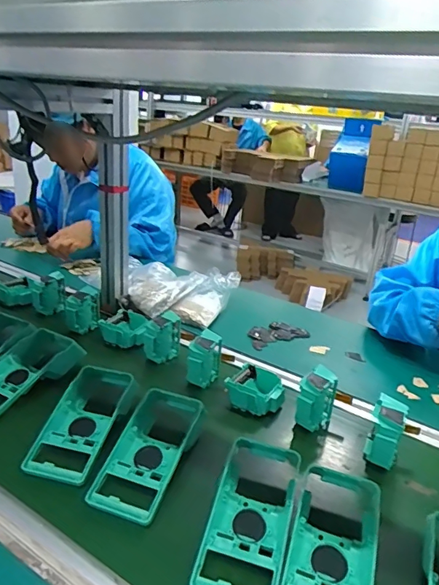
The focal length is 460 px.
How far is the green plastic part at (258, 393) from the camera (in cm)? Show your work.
Endpoints: (226, 389), (284, 389)
Actual size ≈ 9.1 cm
Apparent size = 284 - 226 = 58 px
Distance from the camera = focal length · actual size / apparent size = 460 · 9.1 / 58 = 72.2 cm
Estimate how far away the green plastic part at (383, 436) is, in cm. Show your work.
Endpoints: (395, 399), (376, 466)
Actual size ≈ 9.4 cm
Apparent size = √((395 - 376)² + (466 - 399)²) = 70 px
Distance from the camera = focal length · actual size / apparent size = 460 · 9.4 / 70 = 61.8 cm
